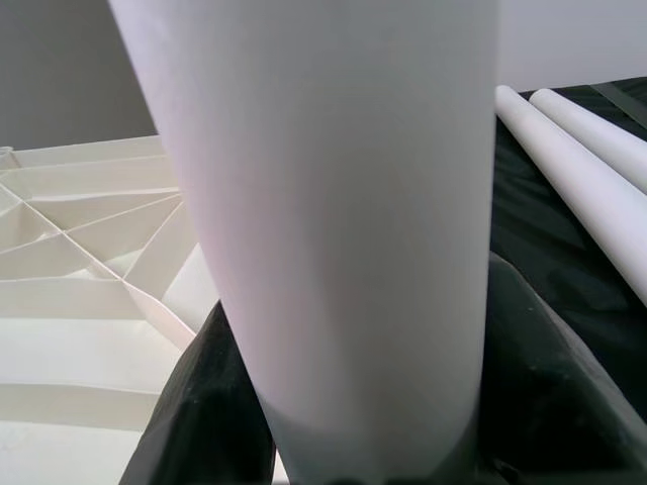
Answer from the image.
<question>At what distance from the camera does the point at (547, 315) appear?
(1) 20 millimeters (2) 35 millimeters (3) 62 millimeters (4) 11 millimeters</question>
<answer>3</answer>
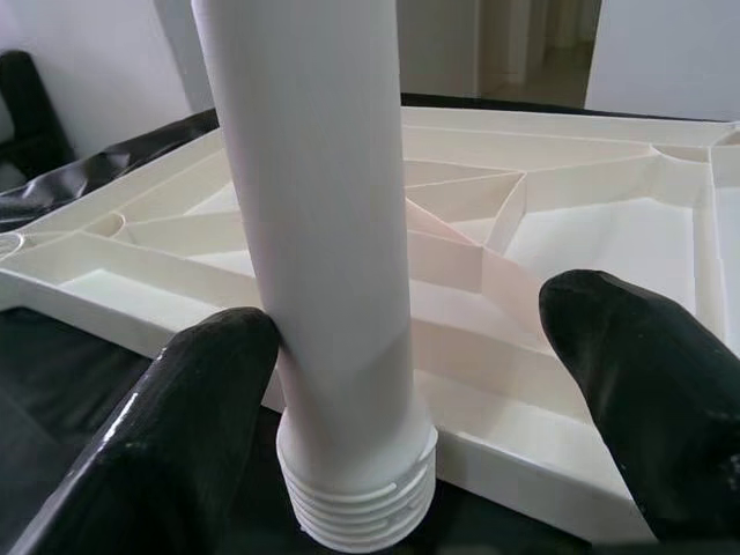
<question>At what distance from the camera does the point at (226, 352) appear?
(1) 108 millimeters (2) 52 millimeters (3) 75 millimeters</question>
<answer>3</answer>
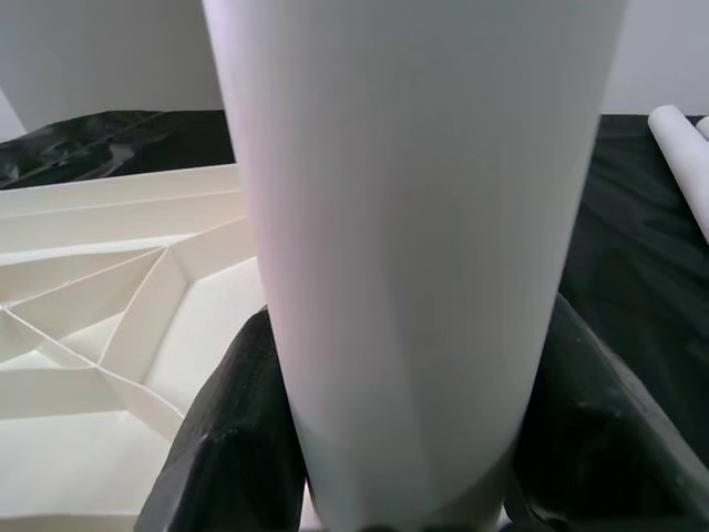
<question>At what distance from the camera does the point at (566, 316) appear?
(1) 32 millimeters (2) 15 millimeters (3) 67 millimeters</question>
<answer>3</answer>
